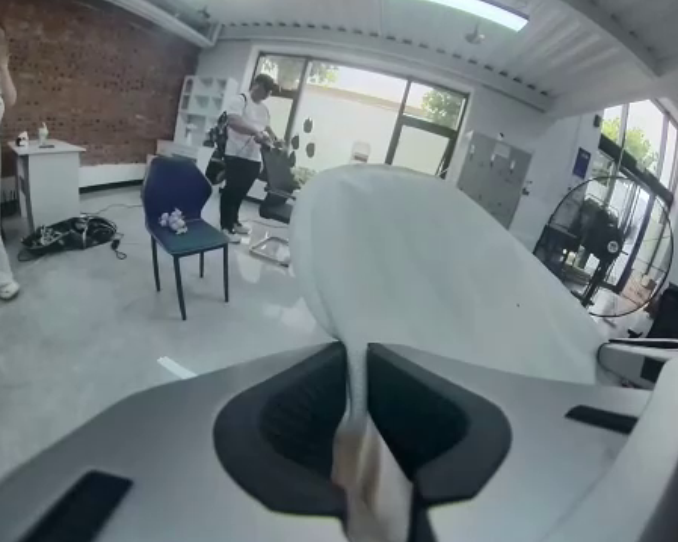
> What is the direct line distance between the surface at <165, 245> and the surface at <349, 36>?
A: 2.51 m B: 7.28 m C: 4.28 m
C: 4.28 m
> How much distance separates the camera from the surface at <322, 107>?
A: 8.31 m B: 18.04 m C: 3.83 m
C: 3.83 m
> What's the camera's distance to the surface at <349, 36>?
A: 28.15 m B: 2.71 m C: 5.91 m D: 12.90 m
B: 2.71 m
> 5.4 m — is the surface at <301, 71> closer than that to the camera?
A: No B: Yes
B: Yes
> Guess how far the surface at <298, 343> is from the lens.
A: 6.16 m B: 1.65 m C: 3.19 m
B: 1.65 m
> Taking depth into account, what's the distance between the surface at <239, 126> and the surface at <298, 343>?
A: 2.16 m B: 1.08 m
A: 2.16 m
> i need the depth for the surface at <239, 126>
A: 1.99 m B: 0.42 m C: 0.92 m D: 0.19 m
A: 1.99 m
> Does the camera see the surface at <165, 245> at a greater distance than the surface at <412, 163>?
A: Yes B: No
B: No
